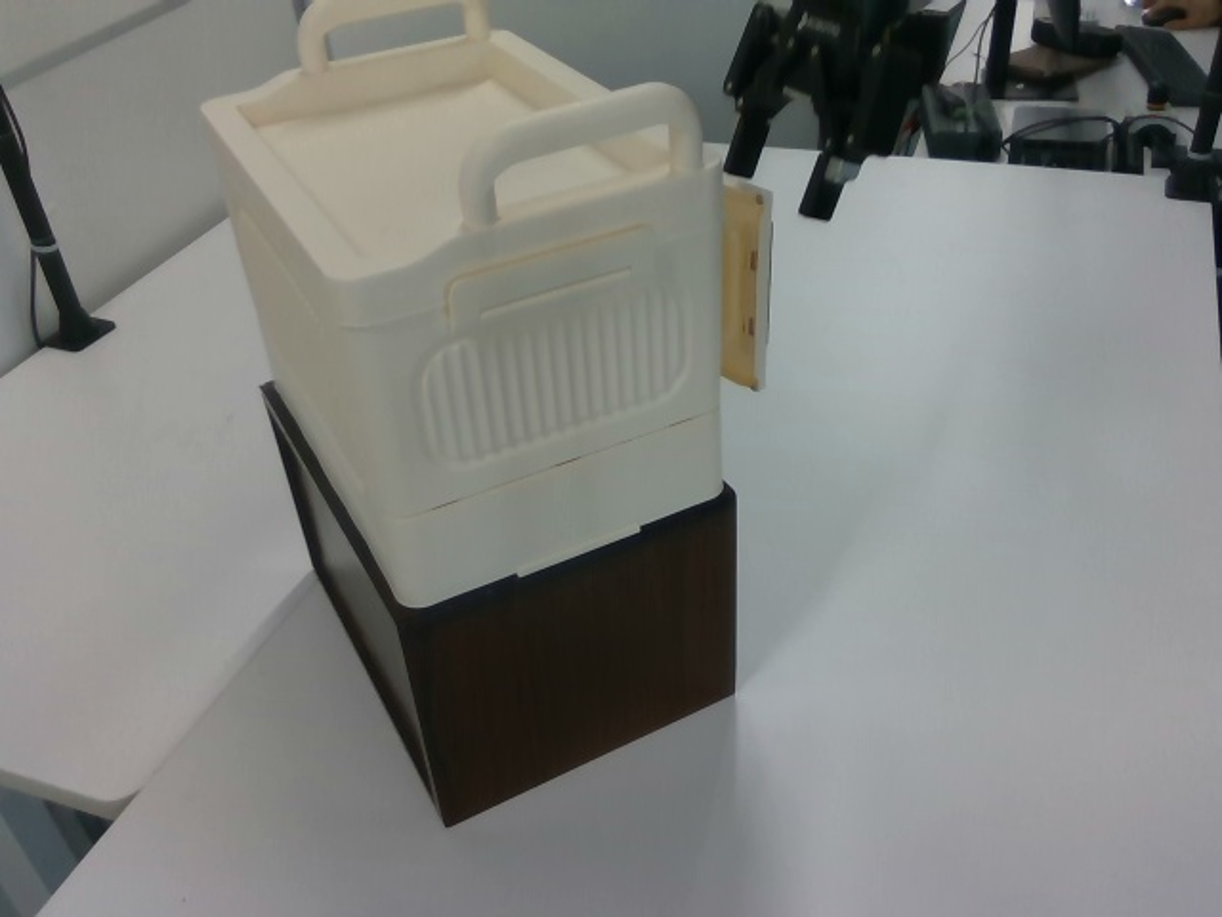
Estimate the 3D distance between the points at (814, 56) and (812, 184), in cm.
7.4
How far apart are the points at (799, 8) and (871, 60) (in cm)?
8.4
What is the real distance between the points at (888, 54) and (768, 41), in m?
0.12
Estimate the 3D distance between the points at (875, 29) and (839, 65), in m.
0.03
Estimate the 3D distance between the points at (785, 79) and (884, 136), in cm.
8.7
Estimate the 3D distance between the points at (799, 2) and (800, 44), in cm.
2.9
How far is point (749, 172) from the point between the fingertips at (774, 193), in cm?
4.3
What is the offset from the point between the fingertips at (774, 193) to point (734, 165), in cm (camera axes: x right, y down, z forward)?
-2.3, -2.5, 2.7
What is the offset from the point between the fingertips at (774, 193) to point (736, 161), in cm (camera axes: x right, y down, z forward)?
-2.1, -2.7, 2.7
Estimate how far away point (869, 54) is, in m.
0.66
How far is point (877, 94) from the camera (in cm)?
65.0
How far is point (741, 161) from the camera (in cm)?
76.6
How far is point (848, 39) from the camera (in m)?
0.67
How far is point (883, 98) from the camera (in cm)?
65.3
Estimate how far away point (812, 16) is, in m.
0.70
